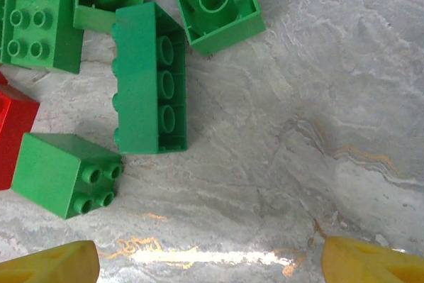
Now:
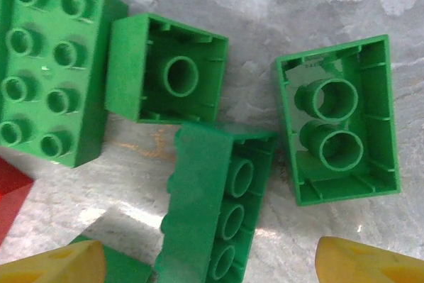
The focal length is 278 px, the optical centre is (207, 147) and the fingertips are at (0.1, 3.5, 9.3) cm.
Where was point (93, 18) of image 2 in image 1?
out of view
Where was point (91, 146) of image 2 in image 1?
[69, 58]
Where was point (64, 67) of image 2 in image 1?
out of view
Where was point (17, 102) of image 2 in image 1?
[17, 26]
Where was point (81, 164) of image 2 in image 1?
[63, 73]
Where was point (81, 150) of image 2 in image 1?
[59, 57]
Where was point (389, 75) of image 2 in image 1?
out of view
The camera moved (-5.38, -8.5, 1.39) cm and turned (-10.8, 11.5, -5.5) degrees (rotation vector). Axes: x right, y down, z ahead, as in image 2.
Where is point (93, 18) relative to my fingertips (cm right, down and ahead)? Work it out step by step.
Match in image 1: out of view, so can't triangulate
Depth by eye ~ 9.1 cm
Right of the camera = (x - centre x) * depth / focal length = (93 - 207) * 9.1 / 278 = -3.7 cm
Down from the camera = (y - centre y) * depth / focal length = (18 - 147) * 9.1 / 278 = -4.2 cm
From the fingertips = (right, down, depth) - fingertips = (-3.7, -4.2, 9.1) - (0.1, 3.5, 9.3) = (-3.8, -7.7, -0.2) cm
Between the fingers? no
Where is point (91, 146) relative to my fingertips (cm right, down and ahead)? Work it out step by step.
Match in image 1: (69, 58)
Lens distortion: small
With the camera's turn undone = (69, 58) rotated by (10.8, -11.5, 5.5) degrees = (-13, -42)
Parallax in y = -42 - 146 = -188 px
Pixels from centre = -42 - 147 = -189 px
Depth = (focal length * move down - pixels from centre * move ahead) / parallax = (278 * (-8.5) - (-189) * 1.39) / (-188) = (-2363 - (-262.71)) / (-188) = -2100.29 / (-188) = 11.2 cm
Right of the camera = (x - centre x) * depth / focal length = (91 - 207) * 11.2 / 278 = -4.7 cm
Down from the camera = (y - centre y) * depth / focal length = (146 - 147) * 11.2 / 278 = 0.0 cm
From the fingertips = (right, down, depth) - fingertips = (-4.7, 0.0, 11.2) - (0.1, 3.5, 9.3) = (-4.8, -3.5, 1.9) cm
Between the fingers? no
